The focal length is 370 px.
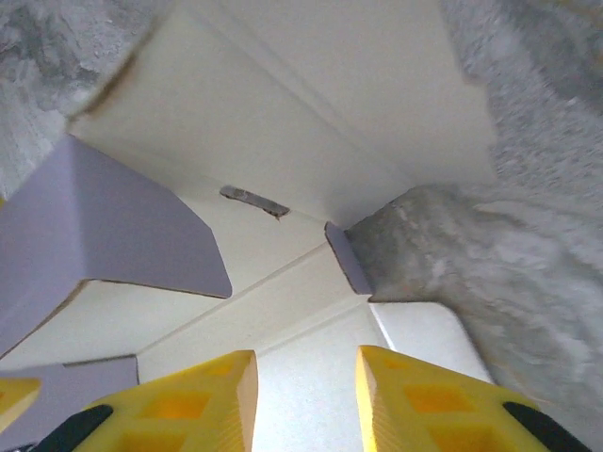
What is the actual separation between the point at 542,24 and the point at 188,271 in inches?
7.08

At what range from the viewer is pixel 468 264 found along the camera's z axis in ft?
0.553

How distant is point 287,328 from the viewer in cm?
21.3

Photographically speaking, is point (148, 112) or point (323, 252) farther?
point (323, 252)

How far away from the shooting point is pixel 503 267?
16.2cm

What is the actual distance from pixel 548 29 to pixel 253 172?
14.5cm

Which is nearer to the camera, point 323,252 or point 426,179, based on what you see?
point 426,179

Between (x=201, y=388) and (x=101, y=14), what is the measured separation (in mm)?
371

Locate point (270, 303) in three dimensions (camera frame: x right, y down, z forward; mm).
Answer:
(-19, 46, 220)

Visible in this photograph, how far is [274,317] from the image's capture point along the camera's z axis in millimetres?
217

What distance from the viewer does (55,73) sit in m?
0.356

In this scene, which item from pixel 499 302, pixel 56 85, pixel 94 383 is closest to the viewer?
pixel 499 302

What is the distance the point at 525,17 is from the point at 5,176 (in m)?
0.482

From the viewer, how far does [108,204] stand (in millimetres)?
85

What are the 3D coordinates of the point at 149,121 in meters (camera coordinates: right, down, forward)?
(-0.037, -0.025, 0.088)

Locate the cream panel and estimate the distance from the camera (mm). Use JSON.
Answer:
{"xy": [284, 283], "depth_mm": 216}

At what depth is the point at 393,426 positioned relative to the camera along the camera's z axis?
0.062m

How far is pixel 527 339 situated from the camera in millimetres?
156
